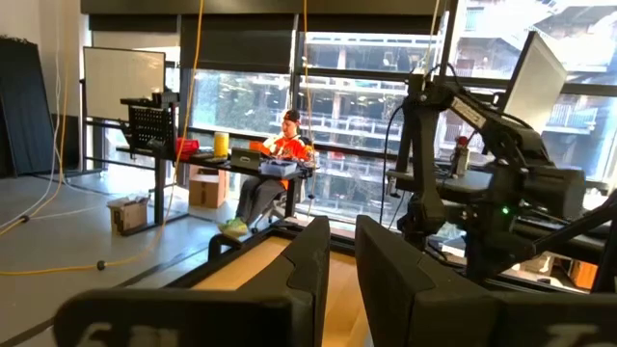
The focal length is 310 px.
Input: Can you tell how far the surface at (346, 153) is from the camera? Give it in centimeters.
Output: Close to 311cm.
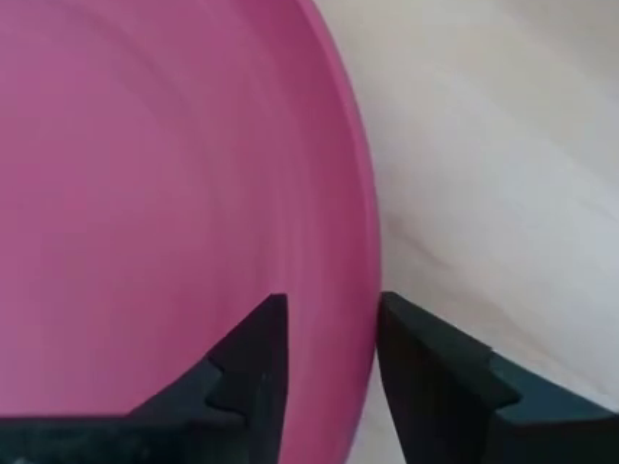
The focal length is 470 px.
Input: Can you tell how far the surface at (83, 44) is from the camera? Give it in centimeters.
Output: Close to 14cm.
